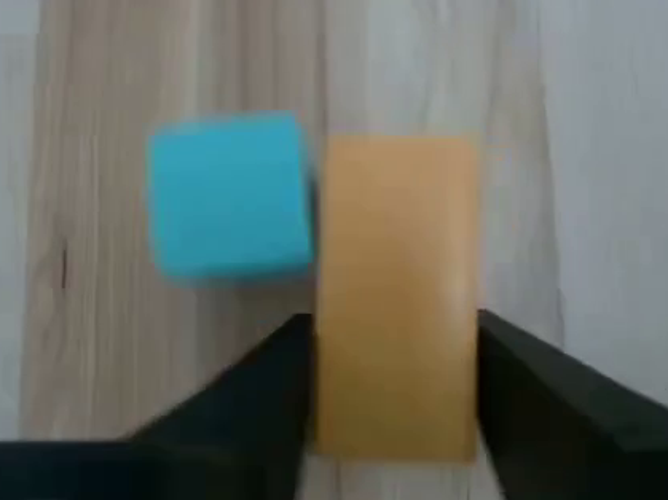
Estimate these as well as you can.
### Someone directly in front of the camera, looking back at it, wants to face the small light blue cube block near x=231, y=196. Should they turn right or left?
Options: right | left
right

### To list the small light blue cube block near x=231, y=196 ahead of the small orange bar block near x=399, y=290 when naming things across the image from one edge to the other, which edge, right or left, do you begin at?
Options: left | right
left

